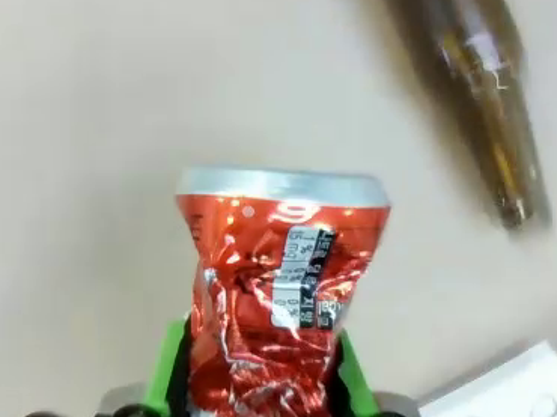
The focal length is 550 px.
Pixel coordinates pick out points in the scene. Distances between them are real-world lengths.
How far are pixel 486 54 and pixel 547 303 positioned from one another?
0.158 meters

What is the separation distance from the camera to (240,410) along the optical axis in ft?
0.409

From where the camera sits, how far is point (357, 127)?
0.887 feet

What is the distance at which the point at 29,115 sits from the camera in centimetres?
25.5

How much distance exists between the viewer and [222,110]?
26.3 centimetres

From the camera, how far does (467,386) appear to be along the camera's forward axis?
0.285 metres

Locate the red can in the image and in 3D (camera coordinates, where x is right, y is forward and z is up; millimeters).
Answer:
[268, 345], at (-2, 122, -31)

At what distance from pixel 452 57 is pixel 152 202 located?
159 millimetres

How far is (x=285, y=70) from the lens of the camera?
262mm

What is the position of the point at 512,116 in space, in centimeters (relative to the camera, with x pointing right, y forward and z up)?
(11.0, 23.8, 4.3)

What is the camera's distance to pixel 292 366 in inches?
4.83

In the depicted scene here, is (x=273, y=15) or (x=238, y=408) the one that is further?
(x=273, y=15)

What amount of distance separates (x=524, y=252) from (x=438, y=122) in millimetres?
91

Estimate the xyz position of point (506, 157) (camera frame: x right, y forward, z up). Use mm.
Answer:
(108, 242, 24)

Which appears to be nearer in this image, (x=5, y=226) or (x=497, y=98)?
(x=497, y=98)

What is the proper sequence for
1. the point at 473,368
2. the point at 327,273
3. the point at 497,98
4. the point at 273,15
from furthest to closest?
the point at 473,368 > the point at 273,15 > the point at 497,98 > the point at 327,273

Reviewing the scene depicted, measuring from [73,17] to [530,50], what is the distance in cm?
24.2

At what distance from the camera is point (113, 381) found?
0.283m
